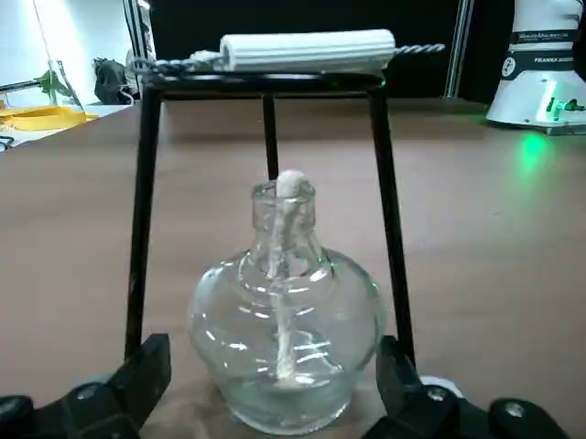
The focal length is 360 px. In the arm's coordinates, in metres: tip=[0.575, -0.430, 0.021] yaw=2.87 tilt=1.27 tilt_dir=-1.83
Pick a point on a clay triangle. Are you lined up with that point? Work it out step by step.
Clay triangle: at (308, 50)
Going straight down, the gripper lands at: (275, 339)
Error right in the picture ≈ 0.015 m
Error up in the picture ≈ -0.005 m, after correcting for the viewing angle (in raw pixels, the point is above the landing spot)
Picture right, in the arm's axes = (cos(yaw), sin(yaw)) = (cos(2.87), sin(2.87)) = (-0.963, 0.268)
Picture up, in the arm's axes = (-sin(yaw), cos(yaw)) = (-0.268, -0.963)
Move = error right * picture right + error up * picture up = 0.015 * (-0.963, 0.268) + (-0.005) * (-0.268, -0.963) = (-0.013, 0.009) m
Goal = tip + move = (0.575, -0.430) + (-0.013, 0.009) = (0.562, -0.421) m
Length of the move = sqrt((-0.013)^2 + 0.009^2) = 0.016 m
Lined up (within 0.02 m)? 0.016 < 0.02, so yes
